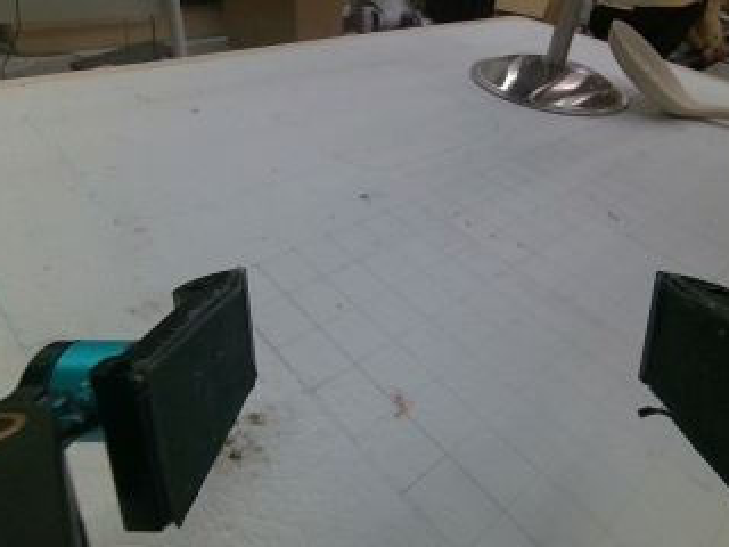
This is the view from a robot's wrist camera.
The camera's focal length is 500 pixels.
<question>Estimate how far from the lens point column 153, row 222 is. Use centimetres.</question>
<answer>24.8</answer>
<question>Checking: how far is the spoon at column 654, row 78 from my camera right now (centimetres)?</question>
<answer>41.4</answer>
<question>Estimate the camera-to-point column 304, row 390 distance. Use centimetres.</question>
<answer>17.6</answer>
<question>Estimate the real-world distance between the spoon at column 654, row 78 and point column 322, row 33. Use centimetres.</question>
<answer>205.5</answer>
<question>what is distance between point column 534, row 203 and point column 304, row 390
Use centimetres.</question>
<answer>18.2</answer>
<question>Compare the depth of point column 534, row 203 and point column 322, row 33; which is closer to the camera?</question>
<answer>point column 534, row 203</answer>
